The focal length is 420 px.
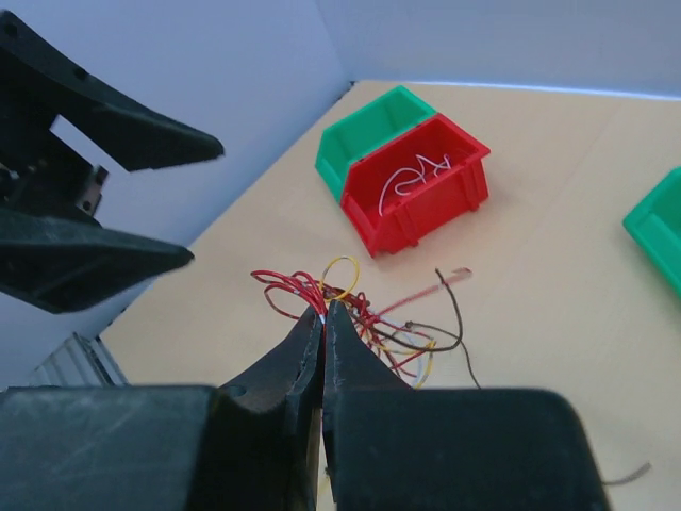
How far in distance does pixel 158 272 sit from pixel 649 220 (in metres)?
0.418

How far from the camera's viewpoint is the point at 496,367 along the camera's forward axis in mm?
400

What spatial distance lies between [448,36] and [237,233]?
1.565 feet

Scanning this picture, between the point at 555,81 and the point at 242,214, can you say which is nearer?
the point at 555,81

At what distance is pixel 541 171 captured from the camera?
1.746 feet

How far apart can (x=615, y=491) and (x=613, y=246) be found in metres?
0.235

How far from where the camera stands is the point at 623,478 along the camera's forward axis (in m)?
0.312

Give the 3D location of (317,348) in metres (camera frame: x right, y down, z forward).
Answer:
(-0.006, 0.021, 0.100)

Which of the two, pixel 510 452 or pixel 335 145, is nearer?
pixel 510 452

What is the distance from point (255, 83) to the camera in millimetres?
790

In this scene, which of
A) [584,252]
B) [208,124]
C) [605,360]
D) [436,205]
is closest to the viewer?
[605,360]

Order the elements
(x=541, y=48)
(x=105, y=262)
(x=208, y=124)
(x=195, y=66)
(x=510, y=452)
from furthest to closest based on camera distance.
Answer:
(x=208, y=124), (x=195, y=66), (x=541, y=48), (x=105, y=262), (x=510, y=452)

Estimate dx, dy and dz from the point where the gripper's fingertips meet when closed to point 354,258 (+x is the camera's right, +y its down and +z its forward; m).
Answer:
(0.022, -0.020, 0.417)

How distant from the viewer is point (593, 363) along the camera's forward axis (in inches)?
14.53

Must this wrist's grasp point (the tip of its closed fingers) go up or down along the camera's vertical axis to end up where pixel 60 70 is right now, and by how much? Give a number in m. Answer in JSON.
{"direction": "up", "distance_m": 0.118}

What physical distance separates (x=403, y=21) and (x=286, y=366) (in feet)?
2.548

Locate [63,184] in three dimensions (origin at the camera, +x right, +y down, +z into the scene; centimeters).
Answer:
(-16.4, -4.4, 24.5)

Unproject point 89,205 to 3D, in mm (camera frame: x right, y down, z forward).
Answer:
(-153, -32, 252)

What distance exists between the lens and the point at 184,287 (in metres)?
0.676

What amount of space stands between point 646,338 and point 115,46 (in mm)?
764

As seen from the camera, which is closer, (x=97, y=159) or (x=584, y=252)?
(x=584, y=252)

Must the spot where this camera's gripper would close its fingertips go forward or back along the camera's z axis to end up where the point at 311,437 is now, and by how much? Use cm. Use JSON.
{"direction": "back", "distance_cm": 10.2}

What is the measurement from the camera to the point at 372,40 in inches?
31.58

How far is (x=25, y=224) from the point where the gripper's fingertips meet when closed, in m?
0.145

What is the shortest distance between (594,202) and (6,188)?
527mm

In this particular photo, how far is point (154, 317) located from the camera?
2.159 ft

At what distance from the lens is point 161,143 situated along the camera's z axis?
0.246 metres
